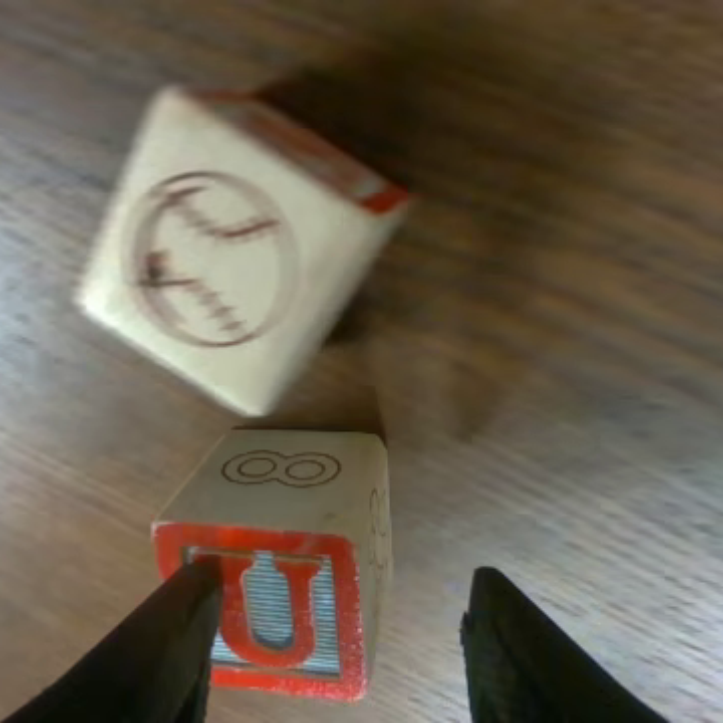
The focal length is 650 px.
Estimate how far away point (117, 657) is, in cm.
6.6
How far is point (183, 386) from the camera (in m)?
0.119
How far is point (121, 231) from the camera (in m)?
0.079
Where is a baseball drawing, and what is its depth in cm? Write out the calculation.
Location: (211, 262)
Edges: (211, 173), (211, 346)
Size in pixels = 346 - 173 = 173 px
Actual size ≈ 2.1 cm
Distance = focal length · actual size / size in pixels = 650 · 2.1 / 173 = 7.9 cm
